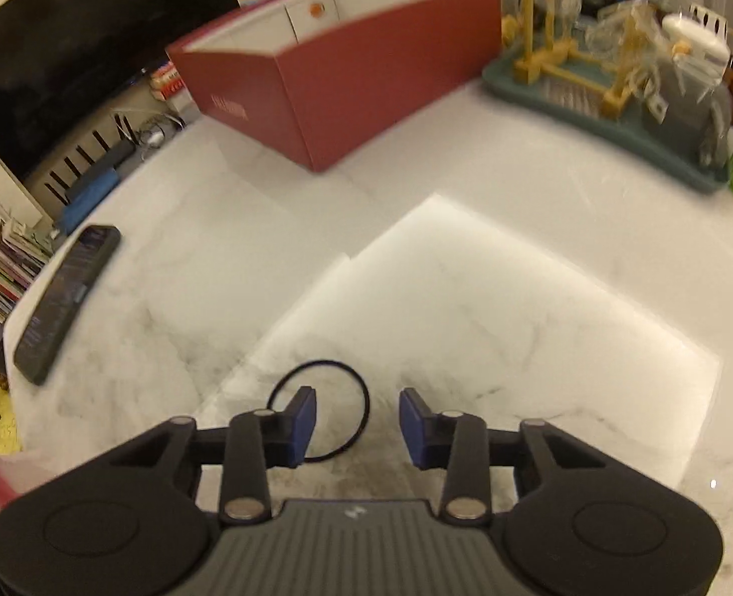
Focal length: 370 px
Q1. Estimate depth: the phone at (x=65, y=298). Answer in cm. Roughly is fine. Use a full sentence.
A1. The estimated depth of the phone at (x=65, y=298) from the camera is 27 cm.

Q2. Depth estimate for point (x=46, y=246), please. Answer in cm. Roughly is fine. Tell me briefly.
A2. The camera's distance to point (x=46, y=246) comes out to 103 cm.

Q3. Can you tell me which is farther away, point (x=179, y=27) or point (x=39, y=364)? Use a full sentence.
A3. Of point (x=179, y=27) and point (x=39, y=364), the one with the larger depth is point (x=179, y=27).

